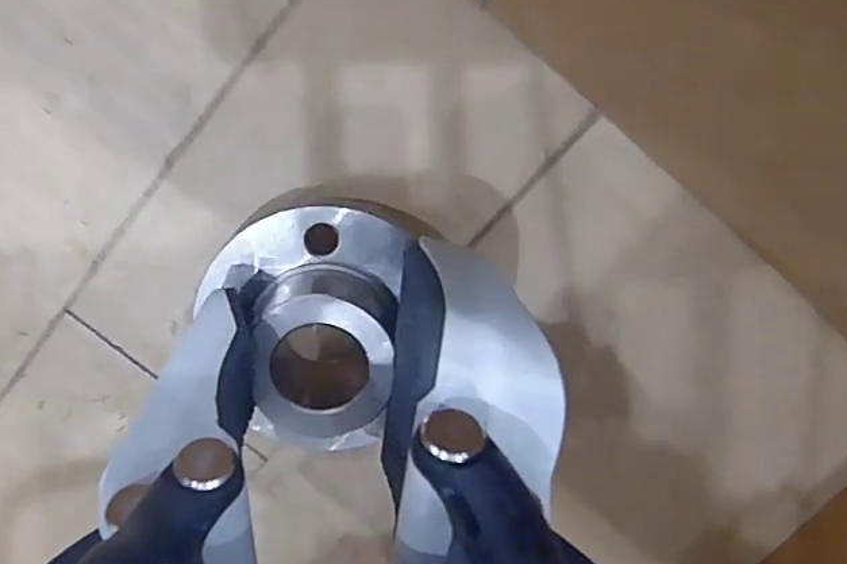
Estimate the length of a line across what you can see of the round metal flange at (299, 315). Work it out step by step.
Actual size ≈ 4.7 cm
Edge pixels: (270, 435), (328, 200)
Size in pixels = √((328 − 270)² + (435 − 200)²) = 242 px
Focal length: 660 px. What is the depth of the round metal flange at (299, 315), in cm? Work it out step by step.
Distance from the camera = focal length × actual size / size in pixels = 660 × 4.7 / 242 = 12.8 cm
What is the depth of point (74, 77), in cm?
14.0
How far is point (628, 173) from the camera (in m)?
0.137
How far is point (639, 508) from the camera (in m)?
0.160
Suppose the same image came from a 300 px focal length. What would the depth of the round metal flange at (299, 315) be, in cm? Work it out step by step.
Distance from the camera = focal length × actual size / size in pixels = 300 × 4.7 / 242 = 5.8 cm
